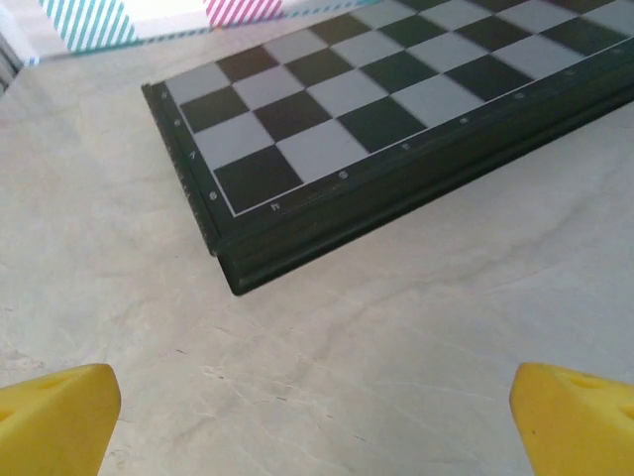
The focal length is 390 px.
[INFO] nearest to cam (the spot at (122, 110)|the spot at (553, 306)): The spot at (553, 306)
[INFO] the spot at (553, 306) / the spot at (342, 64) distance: 7.9 in
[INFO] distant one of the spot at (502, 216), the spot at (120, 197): The spot at (120, 197)
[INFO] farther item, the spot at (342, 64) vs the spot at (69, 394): The spot at (342, 64)
